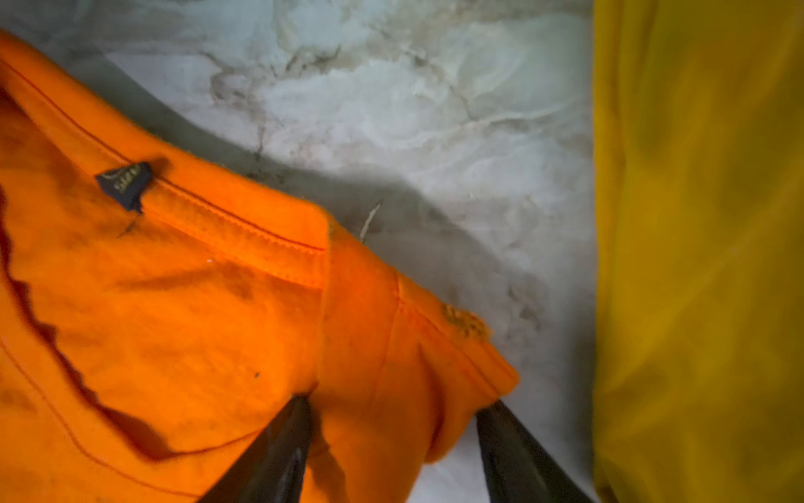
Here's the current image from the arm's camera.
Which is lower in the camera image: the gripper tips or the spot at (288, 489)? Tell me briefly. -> In the camera image, the spot at (288, 489) appears lower than the gripper tips.
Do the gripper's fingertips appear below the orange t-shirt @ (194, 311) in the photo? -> Yes.
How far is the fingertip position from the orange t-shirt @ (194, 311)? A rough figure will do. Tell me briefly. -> Approximately 7 centimetres.
